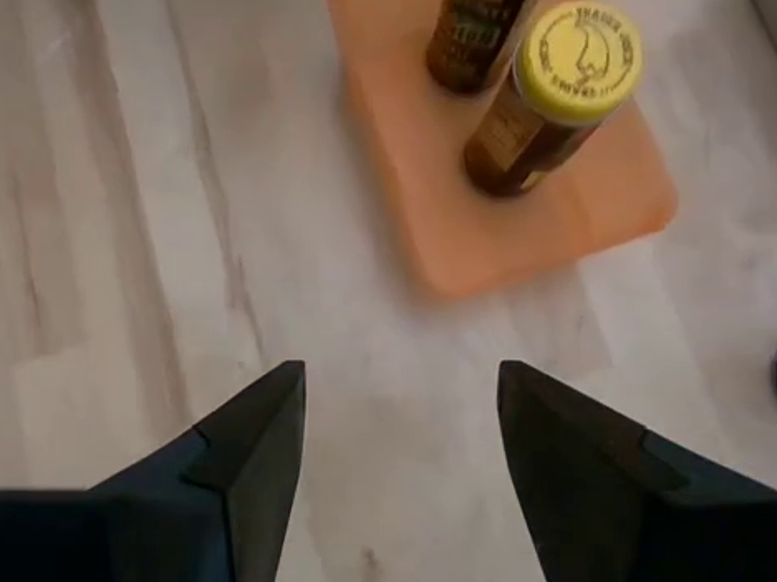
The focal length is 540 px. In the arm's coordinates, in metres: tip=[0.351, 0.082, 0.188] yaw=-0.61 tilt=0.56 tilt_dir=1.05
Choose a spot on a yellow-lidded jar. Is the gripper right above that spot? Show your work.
Yellow-lidded jar: pixel (570, 83)
Spot straight below the gripper: (390, 391)
Error right in the picture ≈ 0.072 m
Error up in the picture ≈ 0.119 m
Picture right, in the arm's axes = (cos(yaw), sin(yaw)) = (cos(-0.61), sin(-0.61)) = (0.820, -0.573)
Picture up, in the arm's axes = (-sin(yaw), cos(yaw)) = (0.573, 0.820)
Move = error right · picture right + error up · picture up = 0.072 · (0.820, -0.573) + 0.119 · (0.573, 0.820) = (0.127, 0.056) m
New position = tip + move = (0.351, 0.082) + (0.127, 0.056) = (0.478, 0.138) m
Length of the move = √(0.127² + 0.056²) = 0.139 m
Lined up (within 0.02 m)? 0.139 ≥ 0.02, so no
